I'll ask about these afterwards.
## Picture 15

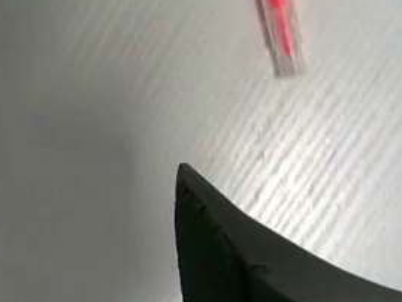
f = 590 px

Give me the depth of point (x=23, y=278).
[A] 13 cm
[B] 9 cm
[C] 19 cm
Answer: C
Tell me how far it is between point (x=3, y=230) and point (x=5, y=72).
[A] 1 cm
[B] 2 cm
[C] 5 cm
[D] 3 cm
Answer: C
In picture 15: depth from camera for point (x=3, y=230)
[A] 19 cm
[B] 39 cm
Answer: A
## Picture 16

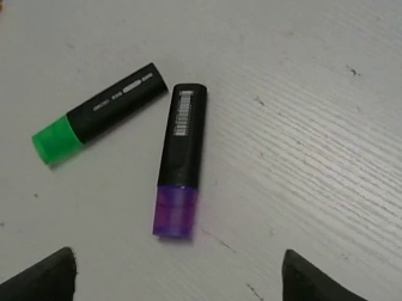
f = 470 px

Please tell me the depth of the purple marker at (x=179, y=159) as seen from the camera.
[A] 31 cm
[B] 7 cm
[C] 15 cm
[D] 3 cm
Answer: A
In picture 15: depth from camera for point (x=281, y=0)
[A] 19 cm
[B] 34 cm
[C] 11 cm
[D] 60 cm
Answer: A
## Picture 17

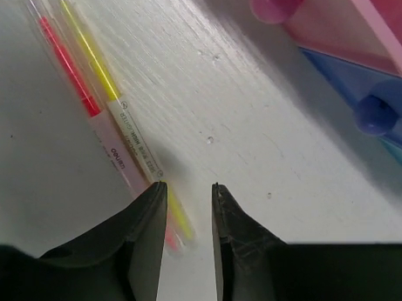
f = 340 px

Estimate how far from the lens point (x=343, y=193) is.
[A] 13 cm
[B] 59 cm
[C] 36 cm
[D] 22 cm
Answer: D
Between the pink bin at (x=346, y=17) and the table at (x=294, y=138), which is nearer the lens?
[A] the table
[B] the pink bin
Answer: B
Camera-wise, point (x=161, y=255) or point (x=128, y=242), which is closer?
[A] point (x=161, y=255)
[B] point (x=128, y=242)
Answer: B
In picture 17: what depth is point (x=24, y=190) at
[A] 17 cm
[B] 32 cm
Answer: A
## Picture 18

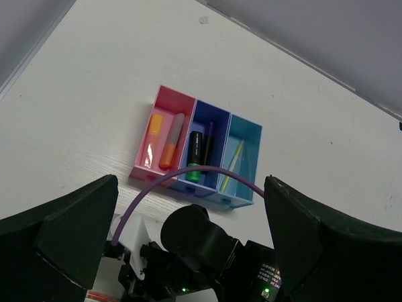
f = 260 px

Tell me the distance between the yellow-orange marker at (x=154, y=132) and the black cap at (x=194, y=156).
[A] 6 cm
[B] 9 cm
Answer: B
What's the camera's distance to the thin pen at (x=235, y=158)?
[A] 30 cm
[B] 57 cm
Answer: B
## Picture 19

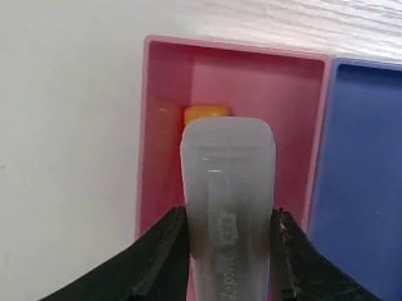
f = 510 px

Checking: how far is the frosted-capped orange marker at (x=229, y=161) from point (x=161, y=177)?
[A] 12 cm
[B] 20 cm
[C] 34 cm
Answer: A
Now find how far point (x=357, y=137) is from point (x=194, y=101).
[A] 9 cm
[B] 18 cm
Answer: A
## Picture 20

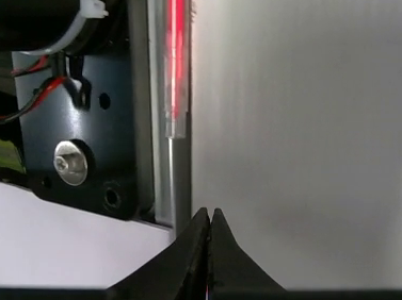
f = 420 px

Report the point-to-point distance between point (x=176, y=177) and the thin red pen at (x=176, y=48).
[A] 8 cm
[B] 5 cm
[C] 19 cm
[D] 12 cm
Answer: B
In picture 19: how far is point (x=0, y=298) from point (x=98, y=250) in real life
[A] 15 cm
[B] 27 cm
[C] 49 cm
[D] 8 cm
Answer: D
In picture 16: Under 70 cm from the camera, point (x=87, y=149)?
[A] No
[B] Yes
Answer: B
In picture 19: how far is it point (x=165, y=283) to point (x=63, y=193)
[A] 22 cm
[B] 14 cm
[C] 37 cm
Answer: A
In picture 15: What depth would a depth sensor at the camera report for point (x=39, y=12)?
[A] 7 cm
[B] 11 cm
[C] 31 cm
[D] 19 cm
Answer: D
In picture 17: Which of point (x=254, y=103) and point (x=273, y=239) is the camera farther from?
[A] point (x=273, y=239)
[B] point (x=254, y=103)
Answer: B
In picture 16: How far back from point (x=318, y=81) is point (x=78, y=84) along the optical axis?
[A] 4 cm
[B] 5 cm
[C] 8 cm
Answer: B
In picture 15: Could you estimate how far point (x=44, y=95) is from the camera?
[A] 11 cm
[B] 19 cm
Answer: B
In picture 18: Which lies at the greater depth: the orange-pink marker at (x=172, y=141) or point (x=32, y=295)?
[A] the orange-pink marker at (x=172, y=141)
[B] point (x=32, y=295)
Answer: A
